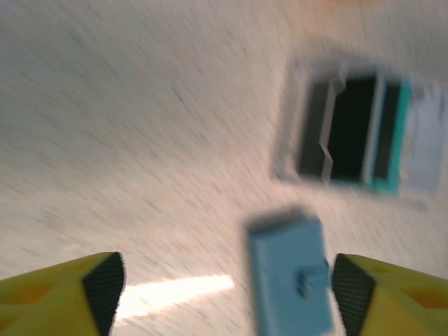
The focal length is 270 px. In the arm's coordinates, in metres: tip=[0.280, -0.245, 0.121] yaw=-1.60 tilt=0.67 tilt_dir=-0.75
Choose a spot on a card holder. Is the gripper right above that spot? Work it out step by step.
Card holder: pixel (287, 280)
Going straight down, the gripper lands at: (157, 218)
Offset right in the image ≈ 0.104 m
Offset up in the image ≈ -0.056 m
Image right, in the arm's axes = (cos(yaw), sin(yaw)) = (cos(-1.60), sin(-1.60)) = (-0.029, -1.000)
Image up, in the arm's axes = (-sin(yaw), cos(yaw)) = (1.000, -0.029)
Move = offset right · image right + offset up · image up = 0.104 · (-0.029, -1.000) + (-0.056) · (1.000, -0.029) = (-0.059, -0.102) m
New position = tip + move = (0.280, -0.245) + (-0.059, -0.102) = (0.221, -0.347) m
Length of the move = √((-0.059)² + (-0.102)²) = 0.118 m
Lined up (within 0.02 m)? 0.118 ≥ 0.02, so no
